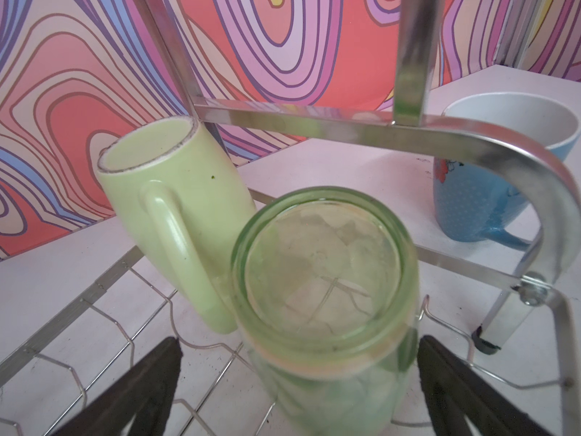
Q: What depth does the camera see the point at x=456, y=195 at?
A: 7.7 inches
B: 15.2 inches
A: A
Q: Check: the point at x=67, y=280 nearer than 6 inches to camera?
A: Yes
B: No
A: B
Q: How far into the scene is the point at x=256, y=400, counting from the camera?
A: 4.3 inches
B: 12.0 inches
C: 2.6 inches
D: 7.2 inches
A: D
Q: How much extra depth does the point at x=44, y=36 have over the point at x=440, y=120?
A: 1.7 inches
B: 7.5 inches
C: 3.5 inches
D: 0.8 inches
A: B
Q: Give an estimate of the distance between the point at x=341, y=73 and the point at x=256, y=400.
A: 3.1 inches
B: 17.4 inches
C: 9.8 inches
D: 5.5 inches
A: B
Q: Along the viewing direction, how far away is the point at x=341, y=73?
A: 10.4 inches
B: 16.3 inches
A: B
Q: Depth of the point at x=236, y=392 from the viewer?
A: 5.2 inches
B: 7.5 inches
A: B
